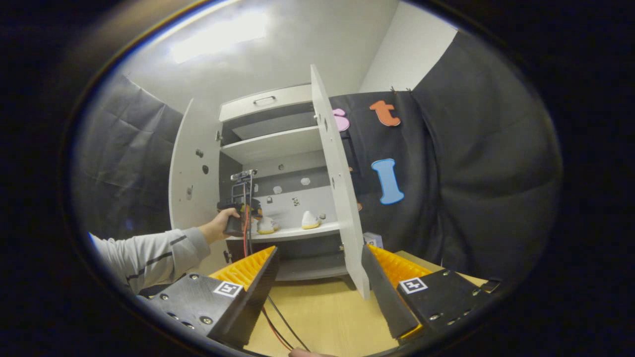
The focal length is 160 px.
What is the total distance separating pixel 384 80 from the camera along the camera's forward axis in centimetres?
143.9

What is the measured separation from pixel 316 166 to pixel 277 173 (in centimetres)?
23.2

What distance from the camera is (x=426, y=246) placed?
2.773 feet

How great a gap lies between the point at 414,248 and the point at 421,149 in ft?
2.544

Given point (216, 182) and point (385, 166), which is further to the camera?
point (385, 166)

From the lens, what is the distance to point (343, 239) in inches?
18.63

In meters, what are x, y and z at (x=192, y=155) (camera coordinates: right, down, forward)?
(-0.441, -0.107, 0.419)

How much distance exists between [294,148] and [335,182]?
1.620 feet

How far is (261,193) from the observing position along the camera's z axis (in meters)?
0.871

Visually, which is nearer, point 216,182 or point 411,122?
point 216,182

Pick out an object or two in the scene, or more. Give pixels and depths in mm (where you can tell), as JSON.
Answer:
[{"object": "shelf", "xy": [297, 232], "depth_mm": 535}, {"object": "wooden table", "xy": [322, 312]}, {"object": "small box", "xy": [372, 240], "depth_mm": 508}]

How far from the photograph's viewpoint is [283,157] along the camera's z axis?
919 mm

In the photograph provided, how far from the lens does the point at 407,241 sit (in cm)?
85.5

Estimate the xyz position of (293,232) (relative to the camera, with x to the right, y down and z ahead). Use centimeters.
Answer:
(-8.8, 20.4, 54.0)

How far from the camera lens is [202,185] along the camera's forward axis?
467 mm

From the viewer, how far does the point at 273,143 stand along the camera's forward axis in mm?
736

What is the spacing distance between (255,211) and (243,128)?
564 mm

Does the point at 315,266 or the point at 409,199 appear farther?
the point at 409,199
